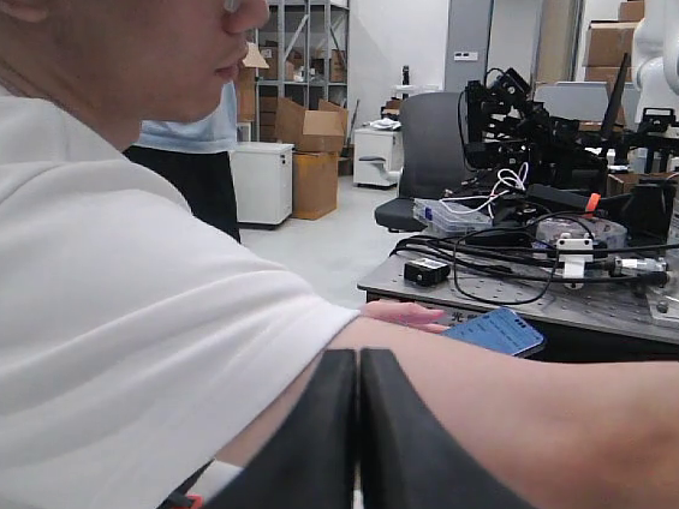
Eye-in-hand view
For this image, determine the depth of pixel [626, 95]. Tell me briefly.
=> I'd say 204.2 cm.
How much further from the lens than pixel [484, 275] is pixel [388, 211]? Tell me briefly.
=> Around 197.3 cm deeper.
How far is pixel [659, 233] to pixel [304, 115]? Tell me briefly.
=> About 356.4 cm, straight-line.
